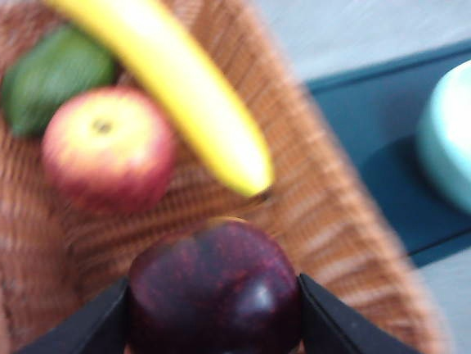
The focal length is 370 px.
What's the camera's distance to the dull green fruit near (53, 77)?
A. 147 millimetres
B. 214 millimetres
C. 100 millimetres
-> B
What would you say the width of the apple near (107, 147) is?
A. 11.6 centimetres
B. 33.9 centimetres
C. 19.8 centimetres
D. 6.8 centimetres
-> D
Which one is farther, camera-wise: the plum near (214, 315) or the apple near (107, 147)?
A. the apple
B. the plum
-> A
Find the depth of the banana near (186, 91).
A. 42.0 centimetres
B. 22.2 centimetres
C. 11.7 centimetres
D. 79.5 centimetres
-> B
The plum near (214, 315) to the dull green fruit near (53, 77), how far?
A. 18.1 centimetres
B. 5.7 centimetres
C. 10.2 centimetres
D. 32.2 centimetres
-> A
